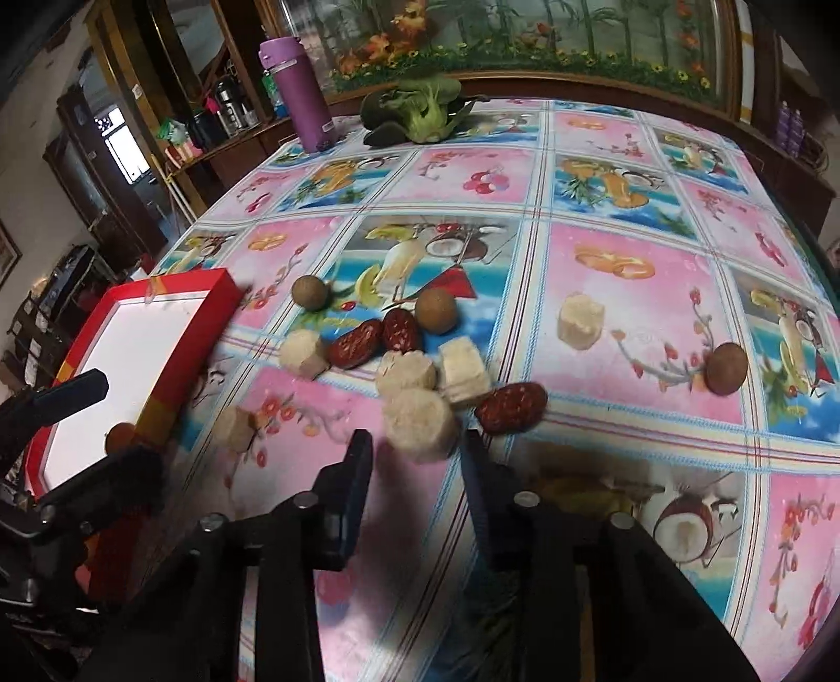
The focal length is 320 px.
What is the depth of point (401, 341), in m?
0.149
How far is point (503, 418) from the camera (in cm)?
11.8
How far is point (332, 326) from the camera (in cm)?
18.5
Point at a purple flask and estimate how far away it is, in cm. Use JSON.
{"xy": [313, 117], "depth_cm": 38.5}
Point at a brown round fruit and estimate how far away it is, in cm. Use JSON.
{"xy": [436, 311], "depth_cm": 15.0}
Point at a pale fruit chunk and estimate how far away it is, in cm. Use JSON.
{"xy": [581, 316], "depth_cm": 13.6}
